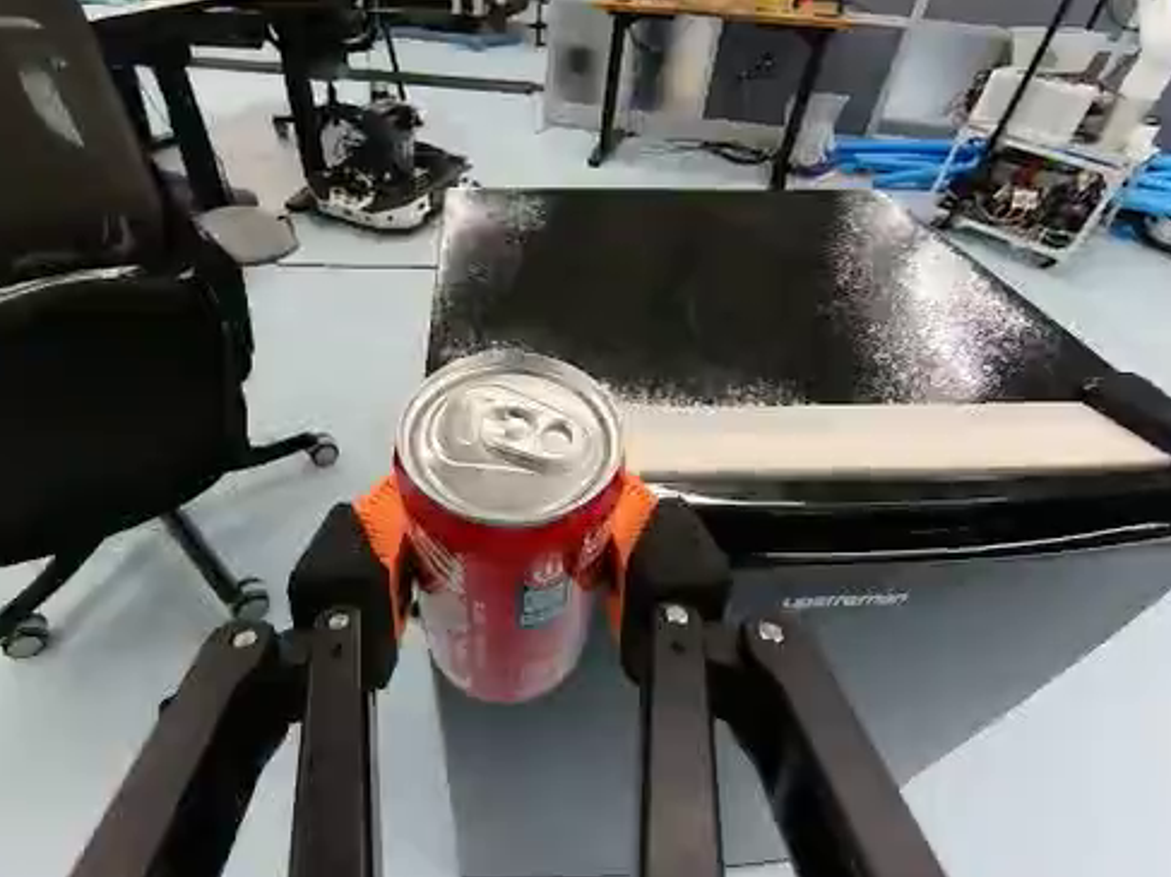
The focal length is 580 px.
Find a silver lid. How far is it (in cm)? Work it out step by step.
Position in the image: (510, 433)
Opposite edges: (397, 438), (619, 438)
Size in the image = 619 − 397 = 222 px
True size ≈ 5.5 cm
Depth = focal length × true size ÷ size in the image = 580 × 5.5 ÷ 222 = 14.4 cm
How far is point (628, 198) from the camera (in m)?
0.584
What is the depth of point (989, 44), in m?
2.597
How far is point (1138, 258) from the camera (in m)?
2.362
